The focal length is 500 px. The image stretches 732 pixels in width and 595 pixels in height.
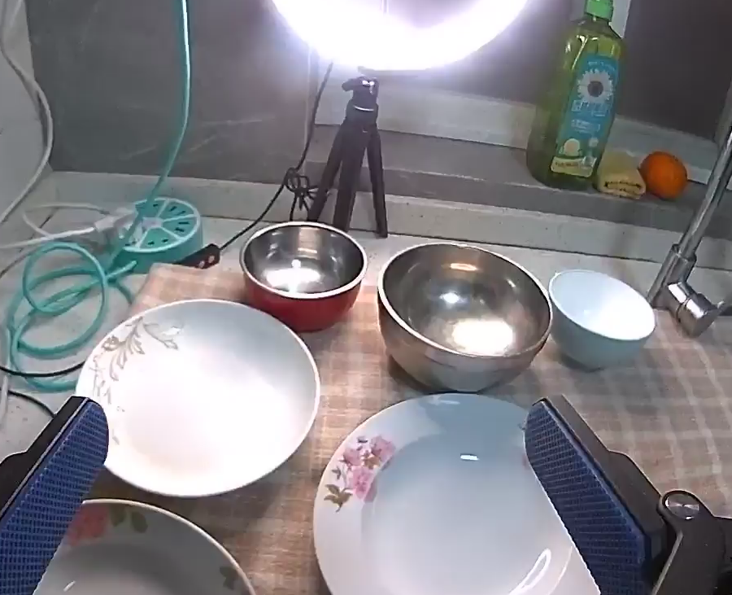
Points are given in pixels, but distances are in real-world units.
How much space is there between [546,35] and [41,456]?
0.740 m

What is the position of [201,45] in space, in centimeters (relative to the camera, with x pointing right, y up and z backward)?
(-18.0, 27.8, -48.4)

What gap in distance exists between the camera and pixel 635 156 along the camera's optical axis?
66.5 centimetres

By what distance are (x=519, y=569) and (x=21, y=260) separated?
0.599 m

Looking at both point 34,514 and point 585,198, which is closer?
point 34,514

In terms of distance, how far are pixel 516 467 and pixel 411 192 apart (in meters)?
0.372

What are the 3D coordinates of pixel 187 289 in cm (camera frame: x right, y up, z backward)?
(-17.0, 0.6, -45.7)

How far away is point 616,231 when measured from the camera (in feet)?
2.073

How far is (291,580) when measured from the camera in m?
0.276

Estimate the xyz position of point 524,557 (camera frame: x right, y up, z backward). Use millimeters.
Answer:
(109, -175, -294)

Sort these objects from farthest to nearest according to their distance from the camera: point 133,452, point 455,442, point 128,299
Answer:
point 128,299 → point 455,442 → point 133,452

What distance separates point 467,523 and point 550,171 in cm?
44.3

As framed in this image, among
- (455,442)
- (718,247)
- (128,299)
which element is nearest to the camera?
(455,442)

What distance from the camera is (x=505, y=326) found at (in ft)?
1.392

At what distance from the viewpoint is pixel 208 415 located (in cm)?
35.8

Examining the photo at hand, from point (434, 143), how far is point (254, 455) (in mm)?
493

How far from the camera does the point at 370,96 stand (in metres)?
0.468

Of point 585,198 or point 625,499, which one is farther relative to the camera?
point 585,198

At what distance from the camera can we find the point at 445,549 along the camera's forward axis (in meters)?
0.297

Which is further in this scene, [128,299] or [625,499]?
[128,299]

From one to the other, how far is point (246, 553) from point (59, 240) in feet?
1.153

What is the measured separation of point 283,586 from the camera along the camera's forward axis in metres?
0.272

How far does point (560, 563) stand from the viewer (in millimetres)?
285
